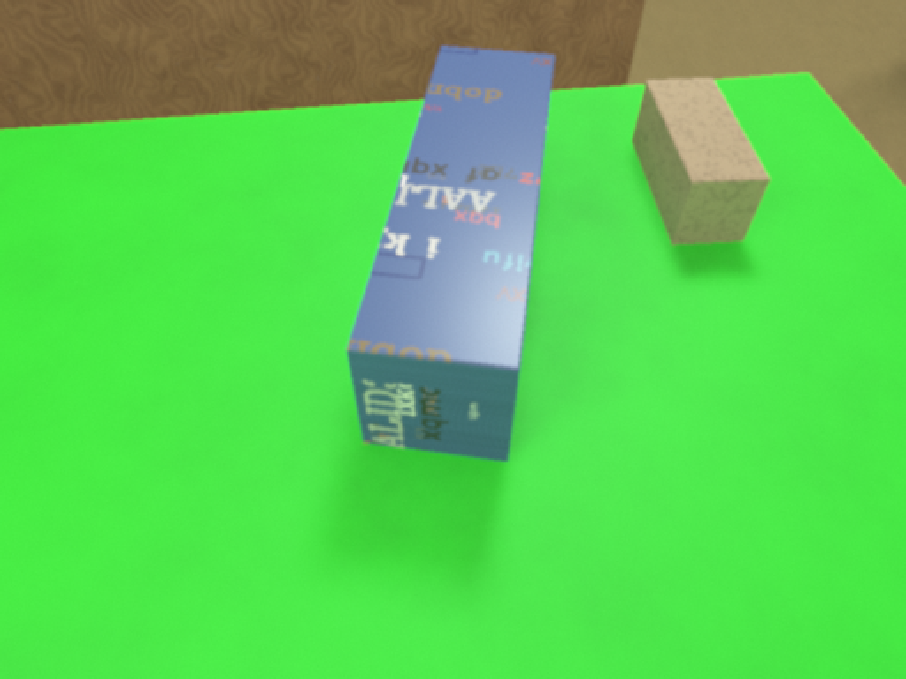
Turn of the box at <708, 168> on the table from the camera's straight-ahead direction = 4 deg
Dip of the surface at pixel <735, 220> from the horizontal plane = 90 deg
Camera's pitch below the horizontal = 51 deg
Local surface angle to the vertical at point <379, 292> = 90 deg
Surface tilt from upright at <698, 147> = 90 deg
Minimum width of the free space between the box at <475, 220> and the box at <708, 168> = 58 mm
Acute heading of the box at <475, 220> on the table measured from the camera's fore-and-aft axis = 8 deg
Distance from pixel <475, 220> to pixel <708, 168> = 140 mm
